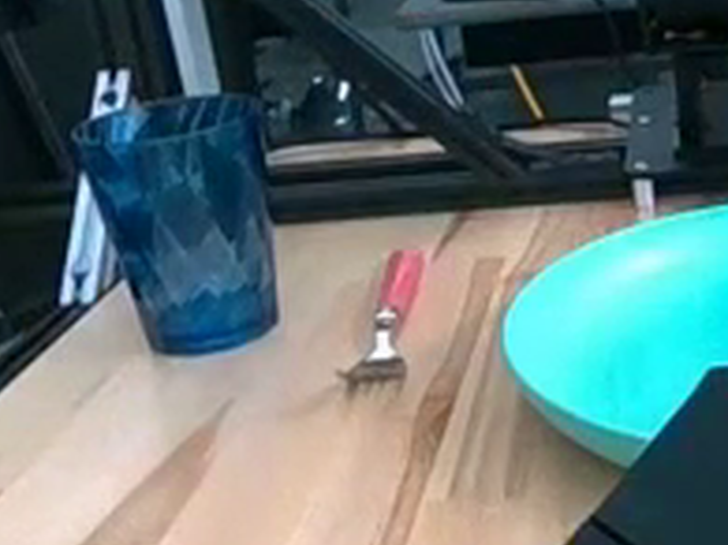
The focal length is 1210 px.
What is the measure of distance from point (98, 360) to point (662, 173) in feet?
1.109

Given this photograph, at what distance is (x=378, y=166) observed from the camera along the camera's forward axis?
85.7 cm

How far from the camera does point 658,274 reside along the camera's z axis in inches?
22.73

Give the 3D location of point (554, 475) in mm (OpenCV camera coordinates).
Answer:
(75, 80, 477)

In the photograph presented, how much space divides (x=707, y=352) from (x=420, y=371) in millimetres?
137

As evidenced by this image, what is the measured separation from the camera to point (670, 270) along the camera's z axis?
22.78 inches

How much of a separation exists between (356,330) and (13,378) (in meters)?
0.169

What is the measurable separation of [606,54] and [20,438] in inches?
27.24

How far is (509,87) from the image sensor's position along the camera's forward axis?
1.183 m

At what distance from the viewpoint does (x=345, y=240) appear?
2.550 ft

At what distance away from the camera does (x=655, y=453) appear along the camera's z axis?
84mm

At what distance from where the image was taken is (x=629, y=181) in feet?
2.491

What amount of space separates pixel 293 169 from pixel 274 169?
0.014 metres

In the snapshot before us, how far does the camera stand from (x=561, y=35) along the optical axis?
3.669 ft

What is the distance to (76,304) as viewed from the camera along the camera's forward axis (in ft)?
2.467

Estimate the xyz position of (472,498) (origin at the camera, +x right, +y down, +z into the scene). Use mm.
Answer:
(43, 86, 475)

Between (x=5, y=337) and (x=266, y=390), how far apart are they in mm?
221

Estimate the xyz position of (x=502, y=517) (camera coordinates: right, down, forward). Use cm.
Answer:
(5.3, 9.1, 45.7)
